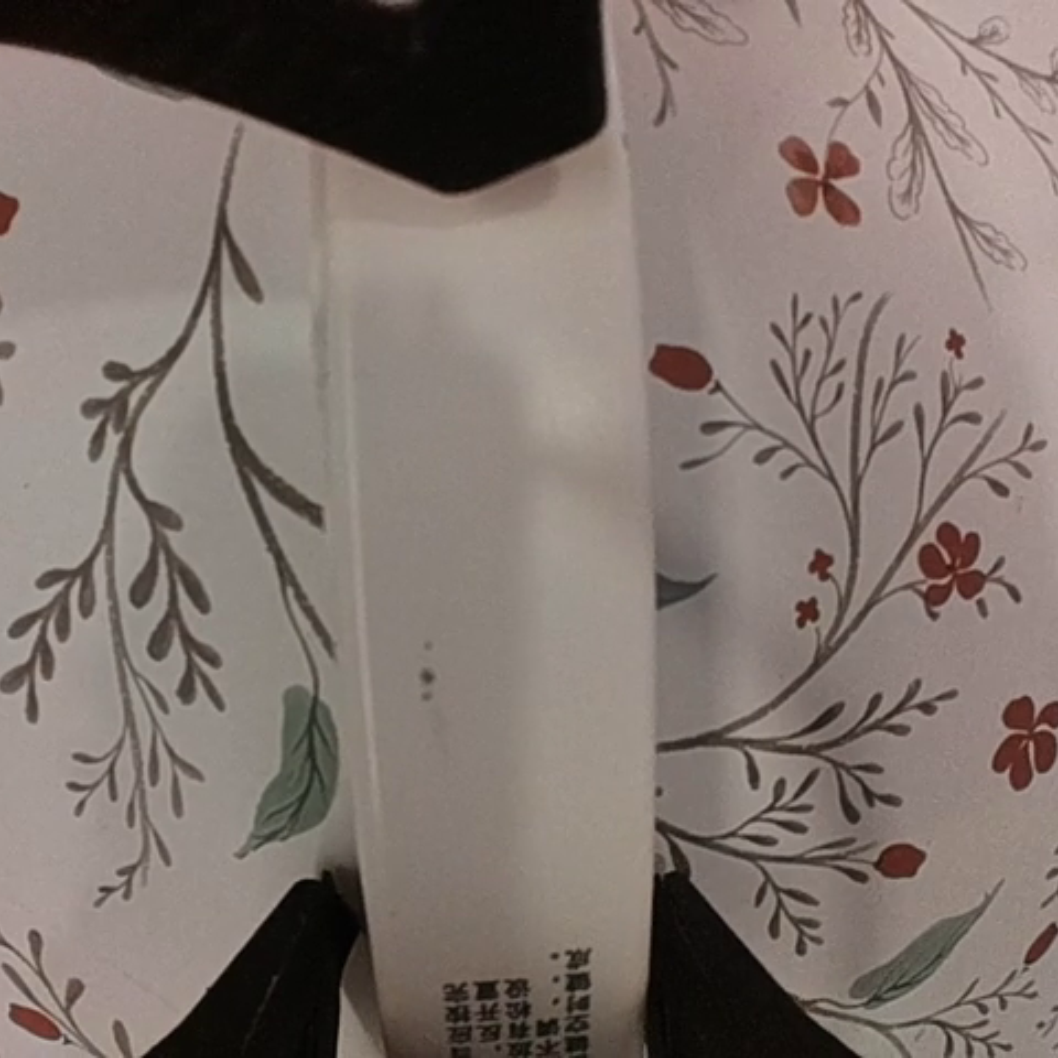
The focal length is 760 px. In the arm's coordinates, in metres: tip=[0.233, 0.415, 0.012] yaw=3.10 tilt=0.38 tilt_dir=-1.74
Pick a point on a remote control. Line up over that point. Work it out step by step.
Remote control: pixel (488, 554)
Going straight down, the gripper lands at: (488, 913)
Error right in the image ~ 0.000 m
Error up in the image ~ 0.052 m
Image right, in the arm's axes = (cos(yaw), sin(yaw)) = (cos(3.10), sin(3.10)) = (-0.999, 0.042)
Image up, in the arm's axes = (-sin(yaw), cos(yaw)) = (-0.042, -0.999)
Move = error right * image right + error up * image up = 0.000 * (-0.999, 0.042) + 0.052 * (-0.042, -0.999) = (-0.002, -0.052) m
Target = tip + move = (0.233, 0.415) + (-0.002, -0.052) = (0.231, 0.363) m
Length of the move = sqrt((-0.002)**2 + (-0.052)**2) = 0.052 m
Lined up to begin with (within 0.02 m)? 0.052 >= 0.02, so no
